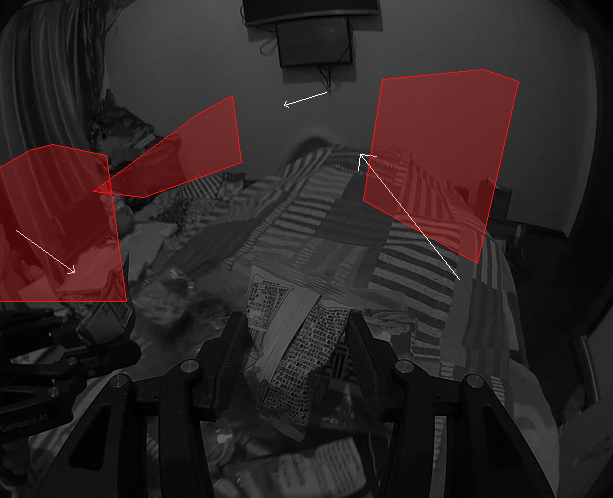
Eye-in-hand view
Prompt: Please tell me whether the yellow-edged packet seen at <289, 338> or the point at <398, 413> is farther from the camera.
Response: yellow-edged packet seen at <289, 338>

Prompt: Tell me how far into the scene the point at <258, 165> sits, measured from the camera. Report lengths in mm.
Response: 1563

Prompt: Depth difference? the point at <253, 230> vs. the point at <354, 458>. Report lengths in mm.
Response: 318

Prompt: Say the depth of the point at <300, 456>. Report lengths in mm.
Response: 116

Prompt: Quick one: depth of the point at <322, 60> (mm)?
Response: 1029

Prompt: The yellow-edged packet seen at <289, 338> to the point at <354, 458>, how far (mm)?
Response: 93

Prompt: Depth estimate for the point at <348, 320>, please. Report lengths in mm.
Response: 114

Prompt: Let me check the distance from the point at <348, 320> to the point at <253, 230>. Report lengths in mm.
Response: 338

